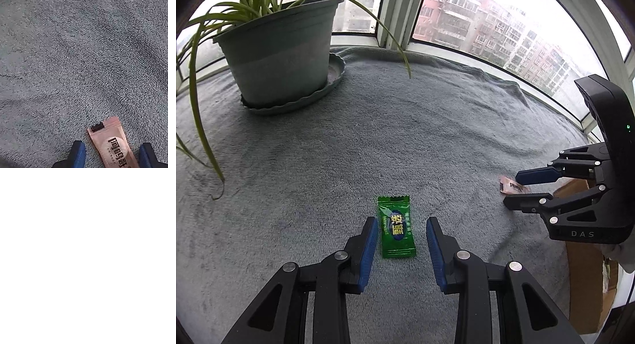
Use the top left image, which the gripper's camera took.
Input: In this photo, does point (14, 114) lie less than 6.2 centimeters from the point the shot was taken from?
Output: No.
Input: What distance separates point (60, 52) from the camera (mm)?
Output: The range from the camera to point (60, 52) is 147 millimeters.
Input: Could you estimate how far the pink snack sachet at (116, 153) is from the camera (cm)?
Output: The range from the camera to the pink snack sachet at (116, 153) is 11.7 centimeters.
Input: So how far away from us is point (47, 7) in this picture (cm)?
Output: From the viewpoint of this photo, point (47, 7) is 16.3 centimeters away.
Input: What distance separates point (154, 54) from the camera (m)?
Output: The camera is separated from point (154, 54) by 0.137 meters.
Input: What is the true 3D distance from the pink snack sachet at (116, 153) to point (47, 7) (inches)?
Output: The direct distance between the pink snack sachet at (116, 153) and point (47, 7) works out to 5.4 inches.
